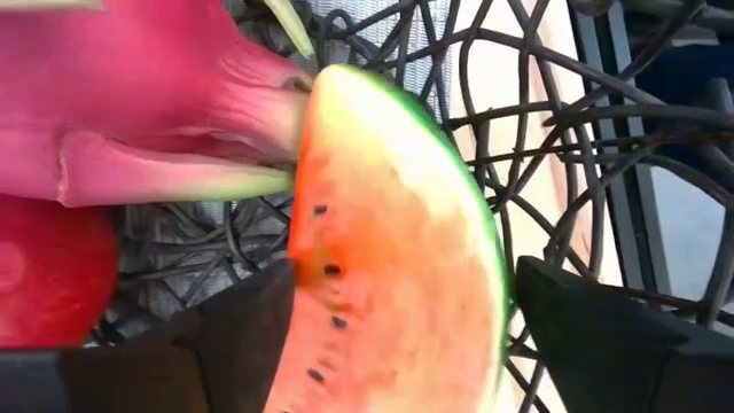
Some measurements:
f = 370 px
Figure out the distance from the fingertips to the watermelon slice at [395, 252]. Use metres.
0.016
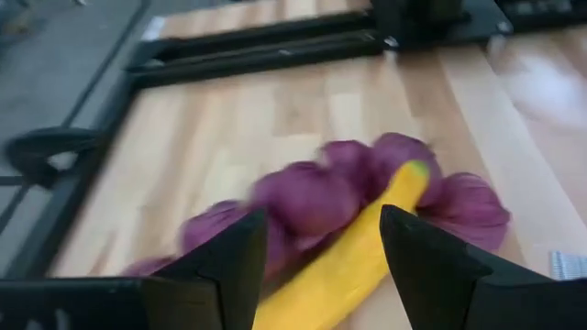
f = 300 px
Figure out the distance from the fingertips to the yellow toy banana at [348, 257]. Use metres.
0.074
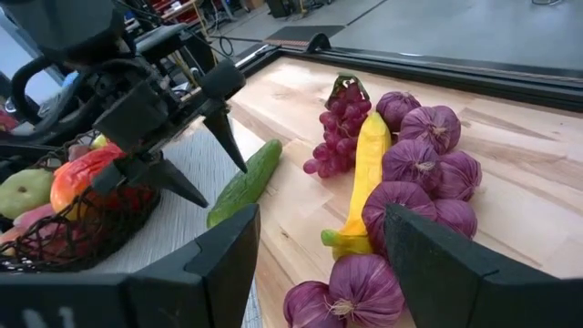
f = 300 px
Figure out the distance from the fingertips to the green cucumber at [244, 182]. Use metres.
0.277
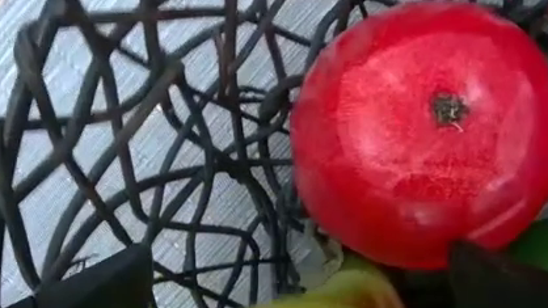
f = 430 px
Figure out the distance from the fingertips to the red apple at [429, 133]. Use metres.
0.045
